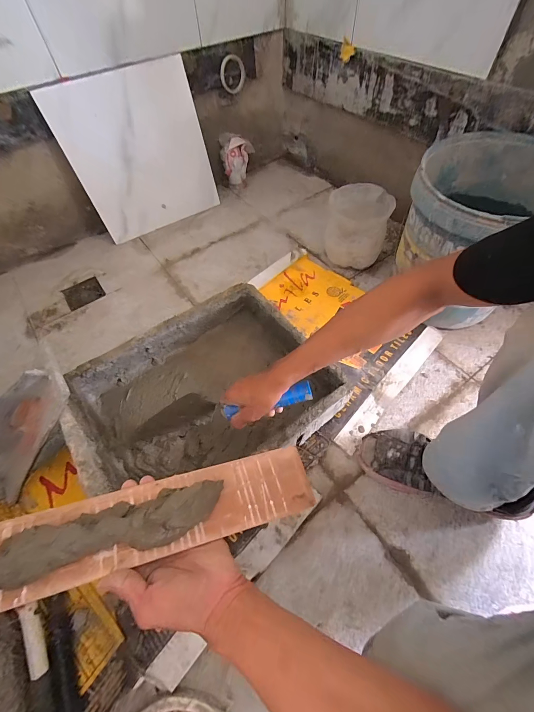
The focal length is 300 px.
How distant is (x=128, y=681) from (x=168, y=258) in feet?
3.12

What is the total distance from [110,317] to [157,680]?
760mm

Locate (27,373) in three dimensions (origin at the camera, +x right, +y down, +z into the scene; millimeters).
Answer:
(-391, 29, 489)

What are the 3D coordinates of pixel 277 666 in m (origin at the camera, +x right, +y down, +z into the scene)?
(0.008, 0.260, 0.250)

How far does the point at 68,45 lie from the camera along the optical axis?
1.06 m

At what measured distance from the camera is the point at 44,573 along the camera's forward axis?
28.9cm

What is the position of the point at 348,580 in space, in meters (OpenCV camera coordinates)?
(0.134, 0.367, 0.488)

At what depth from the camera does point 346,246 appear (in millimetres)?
793

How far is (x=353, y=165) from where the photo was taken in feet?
3.44

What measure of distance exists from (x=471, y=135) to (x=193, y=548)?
87.8cm

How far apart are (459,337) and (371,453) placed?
1.325 ft

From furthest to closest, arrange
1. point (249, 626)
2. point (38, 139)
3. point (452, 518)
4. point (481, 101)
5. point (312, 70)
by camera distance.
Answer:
1. point (312, 70)
2. point (38, 139)
3. point (481, 101)
4. point (452, 518)
5. point (249, 626)

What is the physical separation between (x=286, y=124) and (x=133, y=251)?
2.463ft

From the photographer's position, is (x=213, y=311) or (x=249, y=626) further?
(x=213, y=311)

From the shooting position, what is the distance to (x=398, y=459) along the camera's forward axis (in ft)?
1.79

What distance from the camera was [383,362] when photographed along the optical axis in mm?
705

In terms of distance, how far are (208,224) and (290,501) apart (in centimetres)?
92.2

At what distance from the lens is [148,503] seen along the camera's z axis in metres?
0.34

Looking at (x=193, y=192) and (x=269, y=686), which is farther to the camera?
(x=193, y=192)

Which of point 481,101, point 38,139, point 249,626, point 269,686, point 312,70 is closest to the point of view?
point 269,686

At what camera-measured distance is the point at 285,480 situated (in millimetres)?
382

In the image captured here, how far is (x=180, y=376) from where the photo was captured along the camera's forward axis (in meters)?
0.68

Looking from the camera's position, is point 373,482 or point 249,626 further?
point 373,482
